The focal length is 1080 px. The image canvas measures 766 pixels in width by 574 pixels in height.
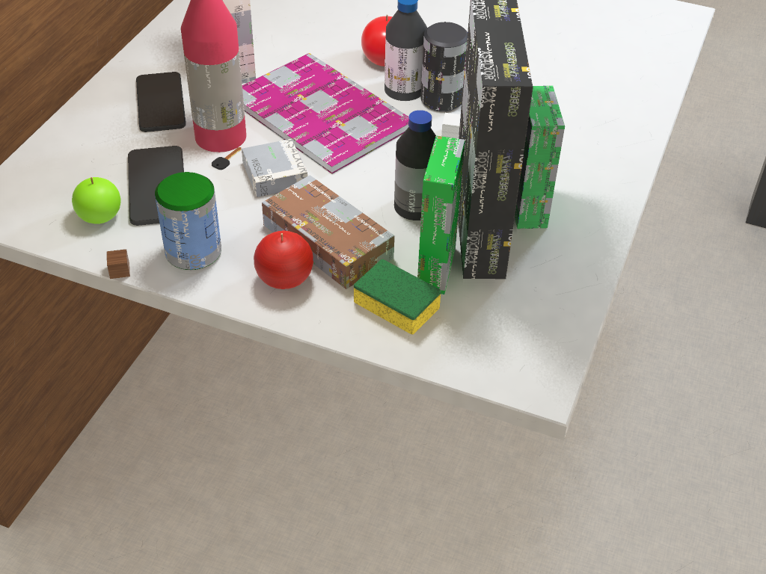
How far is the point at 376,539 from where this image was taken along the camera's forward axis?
80.25 inches

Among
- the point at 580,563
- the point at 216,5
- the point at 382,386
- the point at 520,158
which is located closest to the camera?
the point at 520,158

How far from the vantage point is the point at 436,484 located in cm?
212.9

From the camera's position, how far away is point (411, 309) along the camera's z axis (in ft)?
4.310

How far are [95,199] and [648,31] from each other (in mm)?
976

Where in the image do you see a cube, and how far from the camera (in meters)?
[118, 264], 1.371 meters

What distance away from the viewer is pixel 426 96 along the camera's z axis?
5.396 feet

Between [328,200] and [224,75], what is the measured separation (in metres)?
0.233

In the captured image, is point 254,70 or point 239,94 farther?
point 254,70

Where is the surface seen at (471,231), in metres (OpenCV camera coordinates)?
(0.110, -0.069, 1.339)

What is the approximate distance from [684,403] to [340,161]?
1105 millimetres

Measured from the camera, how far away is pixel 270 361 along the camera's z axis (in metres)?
2.345

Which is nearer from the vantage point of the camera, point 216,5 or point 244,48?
point 216,5

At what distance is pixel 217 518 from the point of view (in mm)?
2065

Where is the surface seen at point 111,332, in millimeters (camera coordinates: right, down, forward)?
(-555, 93, 2205)

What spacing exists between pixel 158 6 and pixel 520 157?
1.026 meters

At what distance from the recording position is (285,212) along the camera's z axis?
1420mm

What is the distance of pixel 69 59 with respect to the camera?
1796mm
